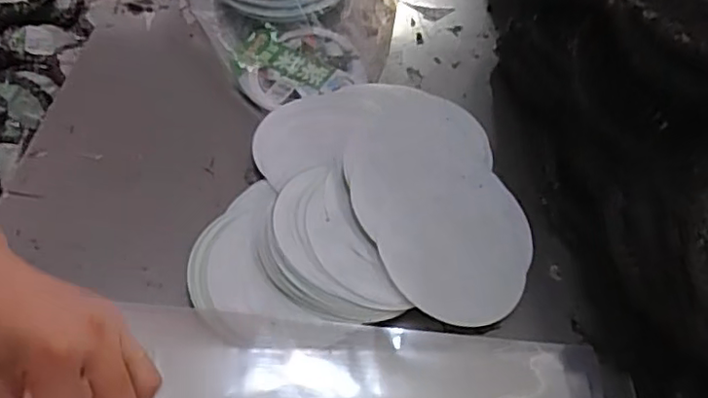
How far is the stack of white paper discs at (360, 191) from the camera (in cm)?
50.0
